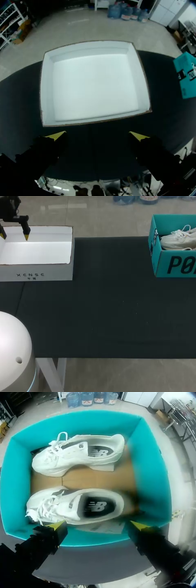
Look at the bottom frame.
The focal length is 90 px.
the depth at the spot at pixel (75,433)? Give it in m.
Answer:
Roughly 0.222 m
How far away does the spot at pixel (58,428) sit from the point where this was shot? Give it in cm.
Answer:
Roughly 18.2 cm
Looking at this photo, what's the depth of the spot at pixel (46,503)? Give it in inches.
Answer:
Roughly 7.1 in
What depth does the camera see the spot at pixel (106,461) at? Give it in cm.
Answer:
Roughly 21.7 cm
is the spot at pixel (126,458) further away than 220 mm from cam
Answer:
Yes
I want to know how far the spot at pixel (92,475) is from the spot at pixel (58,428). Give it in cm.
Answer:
Roughly 18.9 cm
